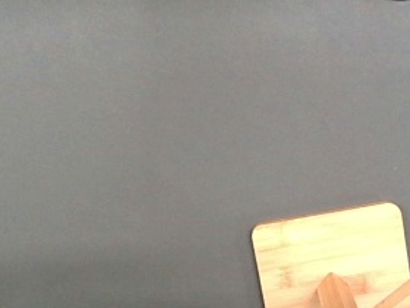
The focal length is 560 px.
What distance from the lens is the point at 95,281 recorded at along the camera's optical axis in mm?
632

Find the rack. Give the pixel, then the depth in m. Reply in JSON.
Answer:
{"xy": [340, 298], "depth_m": 0.519}

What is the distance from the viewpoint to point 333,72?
1.910 feet

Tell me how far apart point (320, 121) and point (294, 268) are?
16.1cm

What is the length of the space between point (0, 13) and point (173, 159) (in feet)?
0.78

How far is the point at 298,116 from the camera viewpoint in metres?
0.59

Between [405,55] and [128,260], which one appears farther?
[128,260]

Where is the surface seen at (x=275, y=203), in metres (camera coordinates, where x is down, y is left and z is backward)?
(0.054, -0.077, -0.604)

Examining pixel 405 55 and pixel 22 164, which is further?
pixel 22 164

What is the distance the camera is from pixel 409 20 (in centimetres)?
56.9

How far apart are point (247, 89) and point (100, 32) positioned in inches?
6.61

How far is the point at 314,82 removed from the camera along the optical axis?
585mm

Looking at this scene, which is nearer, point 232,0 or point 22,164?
point 232,0

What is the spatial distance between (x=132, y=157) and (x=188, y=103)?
0.09m

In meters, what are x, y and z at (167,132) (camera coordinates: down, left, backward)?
(-0.022, 0.039, -0.605)

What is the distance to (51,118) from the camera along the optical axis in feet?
2.01

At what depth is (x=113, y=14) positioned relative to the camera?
595mm

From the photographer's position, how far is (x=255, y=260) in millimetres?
613
